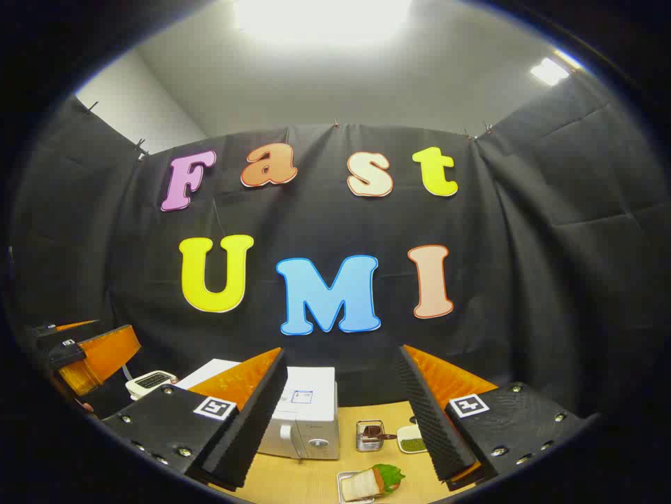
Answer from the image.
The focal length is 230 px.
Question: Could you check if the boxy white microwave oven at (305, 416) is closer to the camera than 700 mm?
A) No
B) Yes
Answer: B)

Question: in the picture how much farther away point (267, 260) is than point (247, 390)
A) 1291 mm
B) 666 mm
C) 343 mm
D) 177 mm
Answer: B)

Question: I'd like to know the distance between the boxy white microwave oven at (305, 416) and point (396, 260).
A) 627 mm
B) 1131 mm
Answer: A)

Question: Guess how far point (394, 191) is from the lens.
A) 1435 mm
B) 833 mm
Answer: B)

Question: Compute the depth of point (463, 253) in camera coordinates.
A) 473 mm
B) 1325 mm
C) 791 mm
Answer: C)

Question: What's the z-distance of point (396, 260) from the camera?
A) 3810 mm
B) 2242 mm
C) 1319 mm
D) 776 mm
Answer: D)

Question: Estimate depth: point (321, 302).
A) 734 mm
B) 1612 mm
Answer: A)

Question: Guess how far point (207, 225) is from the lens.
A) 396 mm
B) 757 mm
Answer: B)

